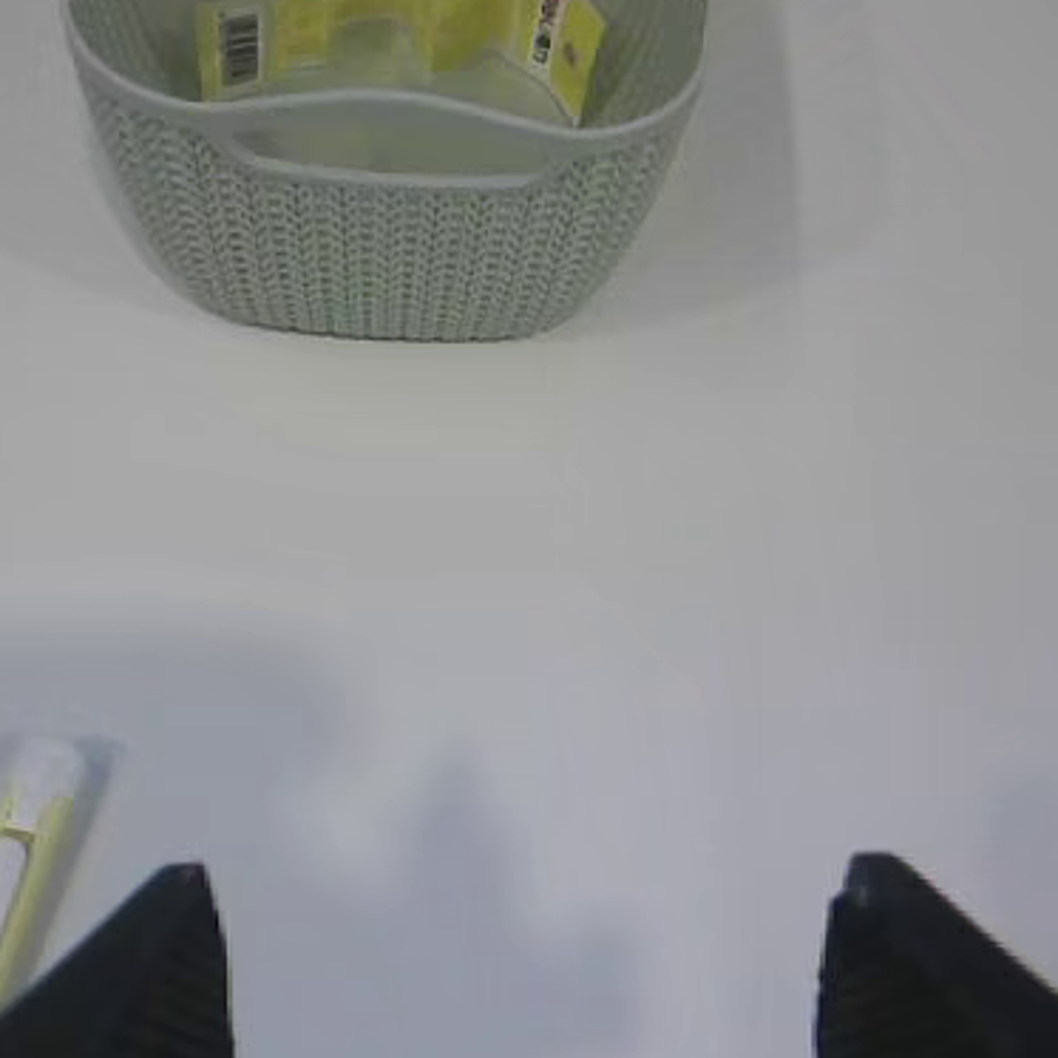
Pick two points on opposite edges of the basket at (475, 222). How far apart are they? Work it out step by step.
Real span ≈ 13.2 cm
Opposite edges: (112, 160), (670, 160)
Span in the image = 670 - 112 = 558 px
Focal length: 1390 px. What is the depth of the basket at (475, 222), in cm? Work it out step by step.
Distance from the camera = focal length × real span / span in the image = 1390 × 13.2 / 558 = 32.9 cm
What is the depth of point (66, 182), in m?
0.401
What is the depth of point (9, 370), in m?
0.370
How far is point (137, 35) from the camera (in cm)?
37.0
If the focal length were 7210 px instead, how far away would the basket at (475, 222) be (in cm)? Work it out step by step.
Distance from the camera = focal length × real span / span in the image = 7210 × 13.2 / 558 = 170.6 cm
